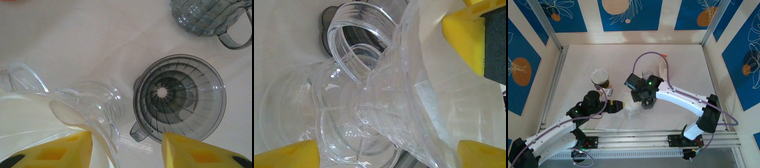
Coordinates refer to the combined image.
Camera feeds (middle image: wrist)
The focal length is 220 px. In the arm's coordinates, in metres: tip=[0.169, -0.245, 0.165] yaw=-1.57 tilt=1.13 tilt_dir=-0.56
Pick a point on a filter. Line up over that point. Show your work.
Filter: pixel (456, 97)
Going straight down, the gripper lands at: (255, 160)
Error right in the picture ≈ 0.050 m
Error up in the picture ≈ 0.032 m
Picture right, in the arm's axes = (cos(yaw), sin(yaw)) = (cos(-1.57), sin(-1.57)) = (0.001, -1.000)
Picture up, in the arm's axes = (-sin(yaw), cos(yaw)) = (1.000, 0.001)
Move = error right × picture right + error up × picture up = 0.050 × (0.001, -1.000) + 0.032 × (1.000, 0.001) = (0.032, -0.050) m
Goal = tip + move = (0.169, -0.245) + (0.032, -0.050) = (0.201, -0.295) m
Distance to move = √(0.032² + (-0.050)²) = 0.059 m
Lined up to begin with (within 0.02 m)? 0.059 ≥ 0.02, so no
